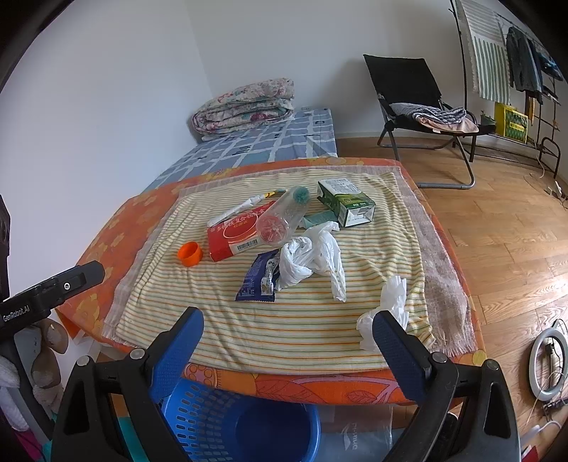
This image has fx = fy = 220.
<question>In terms of distance to the camera, which is greater: the point at (200, 297) or the basket seen at (248, 423)? Reply in plain English.</question>
<answer>Of the pair the point at (200, 297) and the basket seen at (248, 423), the one farther out is the basket seen at (248, 423).</answer>
<question>Tell me the distance from the viewpoint to the trash seen at (302, 259). A rough figure will do. Reply in plain English.</question>
<answer>As far as I can tell, the trash seen at (302, 259) is 0.30 m from the camera.</answer>
<question>Of the point at (333, 428) and the point at (229, 130), which has the smaller depth? Reply in plain English.</question>
<answer>Comparing the point at (333, 428) with the point at (229, 130), the nearer to the camera is the point at (333, 428).</answer>
<question>Is the point at (202, 213) further away from the camera than the point at (190, 103)? (Y/N)</question>
<answer>N</answer>
<question>Need the closer of the point at (389, 408) and the point at (430, 285) to the camera. Reply in plain English.</question>
<answer>Comparing the point at (389, 408) with the point at (430, 285), the nearer to the camera is the point at (430, 285).</answer>
<question>I want to know how far the trash seen at (302, 259) is from the point at (333, 428). A rough figure will do. Reply in plain English.</question>
<answer>The point at (333, 428) lies at a distance from the trash seen at (302, 259) of about 0.42 m.</answer>
<question>Estimate the true distance between the basket seen at (248, 423) and the point at (202, 213). A rough figure will do. Reply in plain English.</question>
<answer>As the crow flies, the basket seen at (248, 423) to the point at (202, 213) is 0.53 m.</answer>
